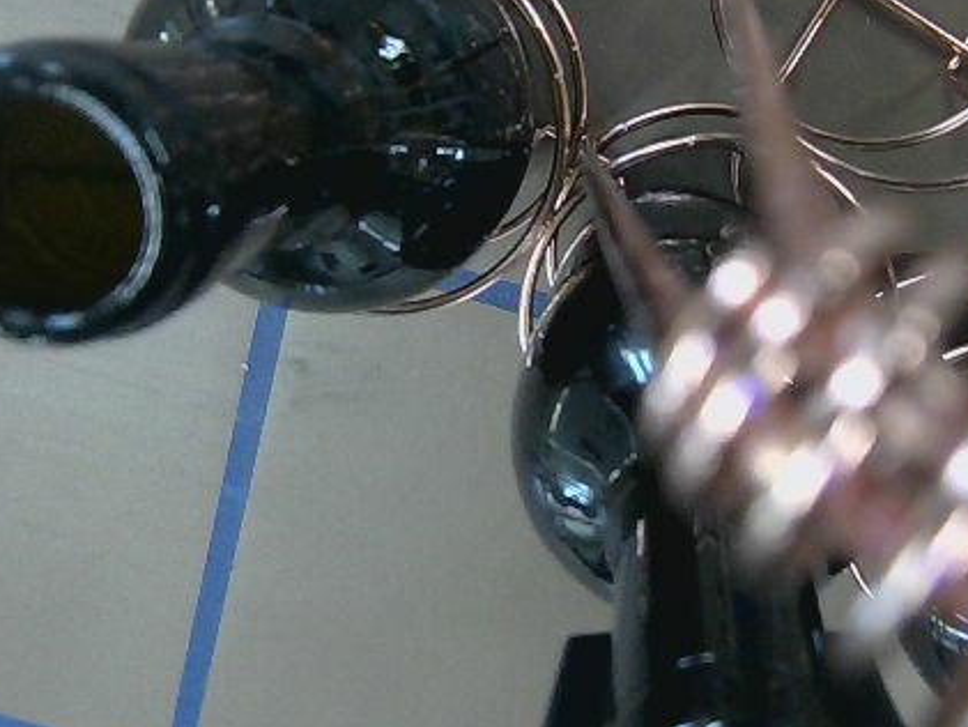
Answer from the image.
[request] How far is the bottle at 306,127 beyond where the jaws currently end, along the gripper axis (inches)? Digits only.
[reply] 0.8
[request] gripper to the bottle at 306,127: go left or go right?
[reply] left
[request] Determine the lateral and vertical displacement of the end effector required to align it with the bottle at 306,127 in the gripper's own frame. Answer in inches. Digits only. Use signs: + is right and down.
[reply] (-2.5, -3.3)
